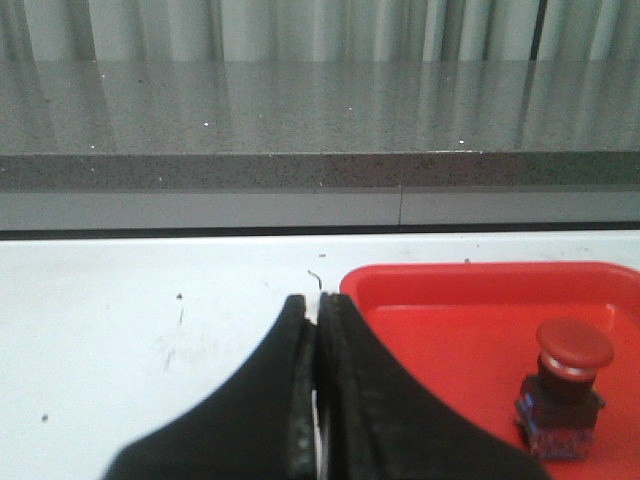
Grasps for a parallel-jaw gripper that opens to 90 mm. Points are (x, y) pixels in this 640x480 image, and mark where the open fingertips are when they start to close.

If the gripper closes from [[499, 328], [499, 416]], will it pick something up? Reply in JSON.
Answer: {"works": false, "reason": "slips"}

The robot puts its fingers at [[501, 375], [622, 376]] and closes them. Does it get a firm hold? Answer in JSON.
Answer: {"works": true}

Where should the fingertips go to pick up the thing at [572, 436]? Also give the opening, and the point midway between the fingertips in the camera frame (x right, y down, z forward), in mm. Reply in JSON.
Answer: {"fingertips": [[508, 359], [624, 401]], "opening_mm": 61, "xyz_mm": [138, 91, 279]}

